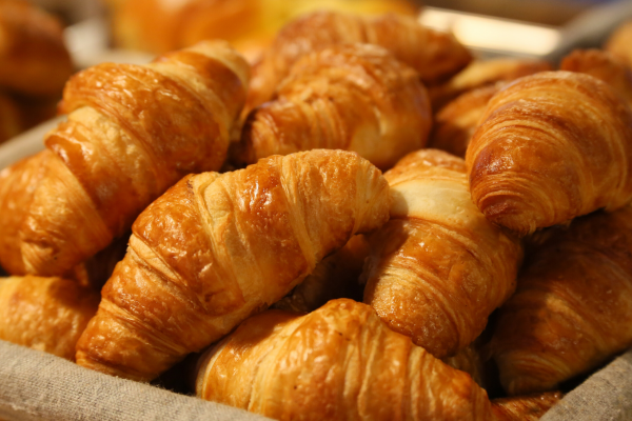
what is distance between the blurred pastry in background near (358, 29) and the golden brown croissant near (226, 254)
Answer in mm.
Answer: 178 mm
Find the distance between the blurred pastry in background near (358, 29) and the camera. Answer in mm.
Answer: 465 mm
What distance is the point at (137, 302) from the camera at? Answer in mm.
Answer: 347 mm
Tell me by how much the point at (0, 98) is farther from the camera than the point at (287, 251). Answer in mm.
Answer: 245 mm
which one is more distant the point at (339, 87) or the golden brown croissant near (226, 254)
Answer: the point at (339, 87)
